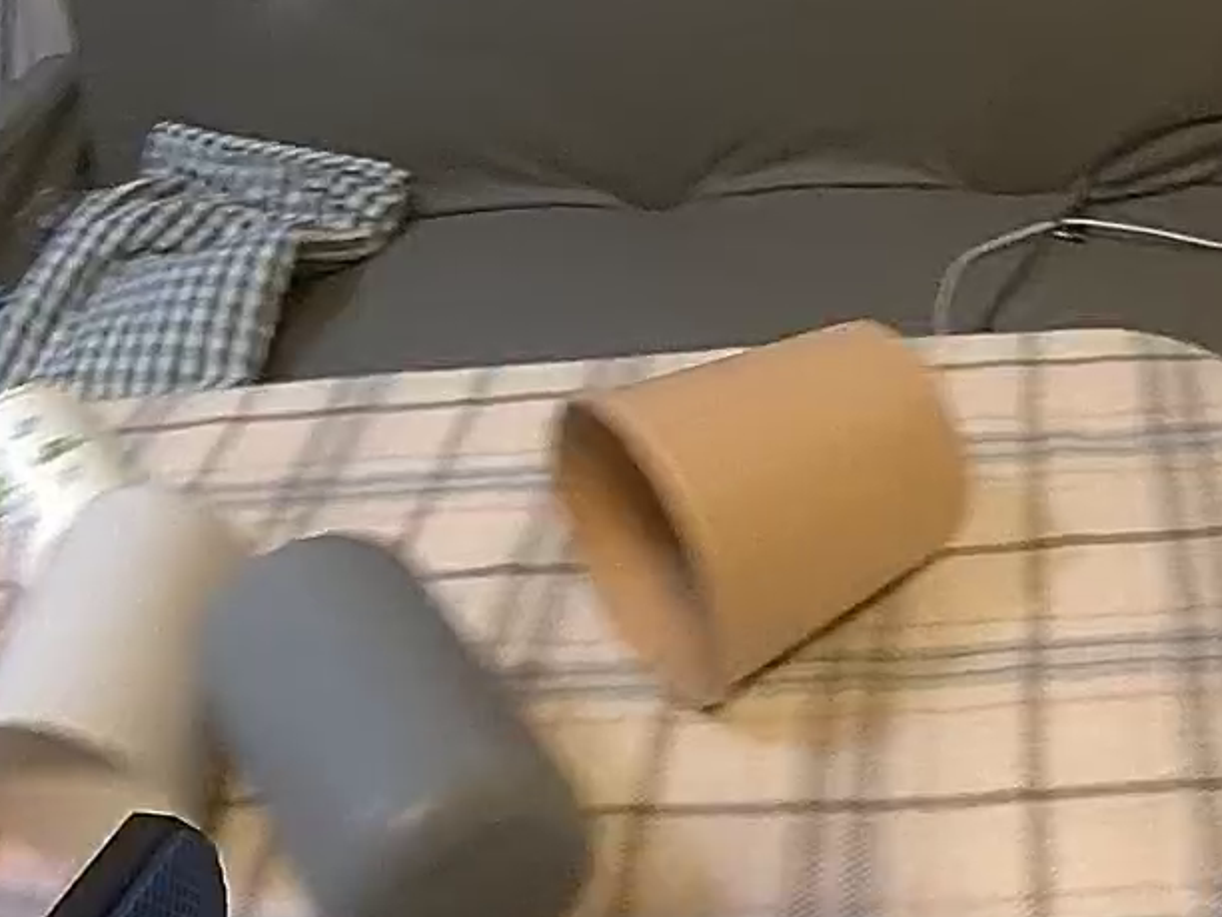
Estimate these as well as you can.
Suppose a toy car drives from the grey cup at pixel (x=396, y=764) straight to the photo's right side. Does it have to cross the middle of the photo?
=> yes
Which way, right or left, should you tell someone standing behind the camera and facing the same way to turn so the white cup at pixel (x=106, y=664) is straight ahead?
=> left
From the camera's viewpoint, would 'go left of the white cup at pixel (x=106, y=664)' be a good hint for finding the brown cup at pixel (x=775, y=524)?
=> no
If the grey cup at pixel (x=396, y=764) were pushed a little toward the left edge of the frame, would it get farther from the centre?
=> yes
